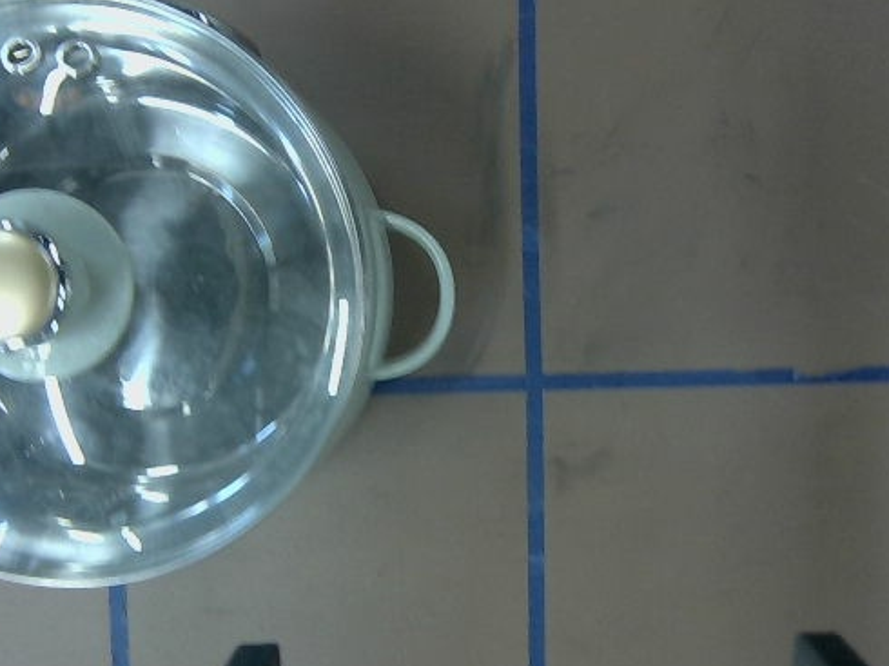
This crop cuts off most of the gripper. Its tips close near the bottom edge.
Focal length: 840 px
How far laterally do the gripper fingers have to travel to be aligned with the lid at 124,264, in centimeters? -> left 14.6 cm
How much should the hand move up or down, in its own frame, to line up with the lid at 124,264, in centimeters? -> up 7.4 cm
